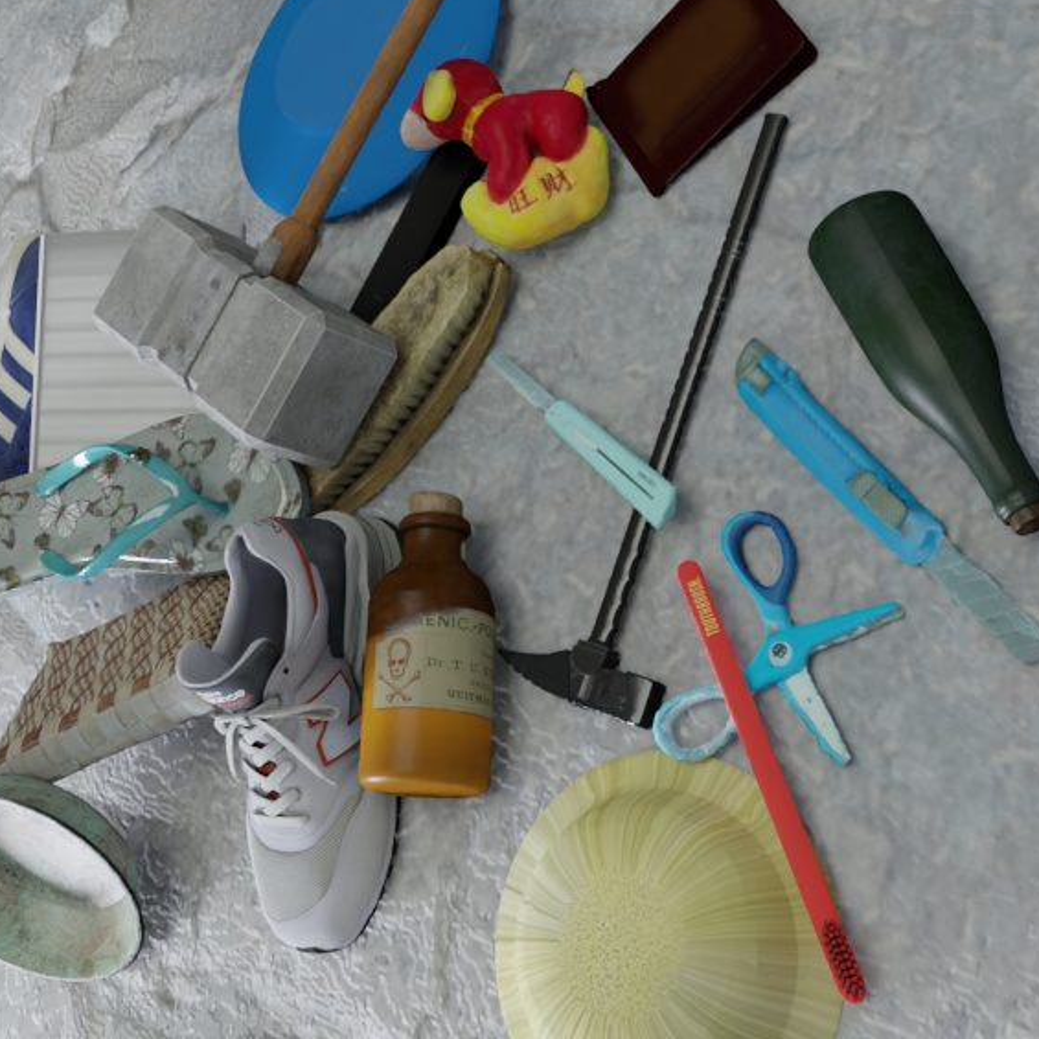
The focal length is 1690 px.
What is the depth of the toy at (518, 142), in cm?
96.3
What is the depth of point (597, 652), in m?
0.866
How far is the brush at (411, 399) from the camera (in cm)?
97.6
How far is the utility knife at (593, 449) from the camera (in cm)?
89.0
